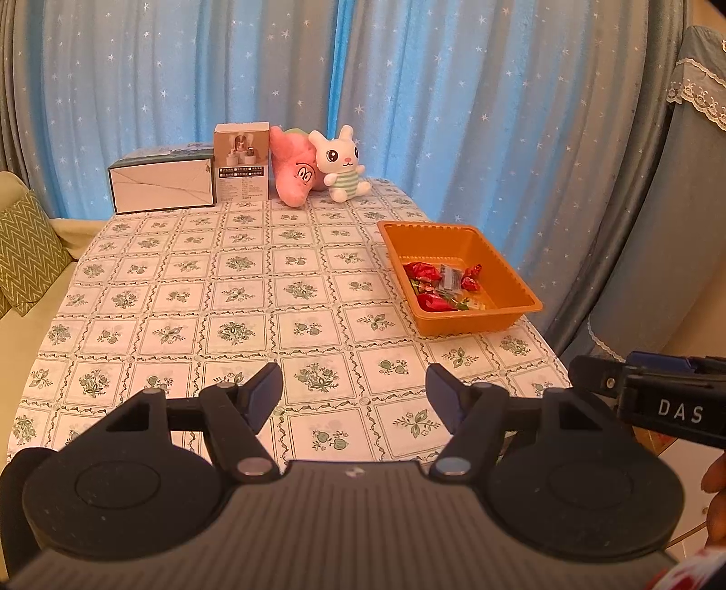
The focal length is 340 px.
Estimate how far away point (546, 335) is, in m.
1.481
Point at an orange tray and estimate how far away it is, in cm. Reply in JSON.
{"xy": [459, 246], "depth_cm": 67.5}
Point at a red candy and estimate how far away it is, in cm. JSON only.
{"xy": [422, 271], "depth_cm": 57.4}
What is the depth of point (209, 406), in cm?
8.2
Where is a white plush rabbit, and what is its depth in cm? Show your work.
Pixel: (336, 156)
Opposite edges: (319, 169), (358, 156)
Size in pixels = sqrt((358 - 319)^2 + (169 - 156)^2) = 41 px
Real size ≈ 10.2 cm
Depth = focal length * real size / size in pixels = 340 * 10.2 / 41 = 84.6 cm
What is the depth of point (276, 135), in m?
0.747
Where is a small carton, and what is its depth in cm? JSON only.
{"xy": [240, 144], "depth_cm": 72.1}
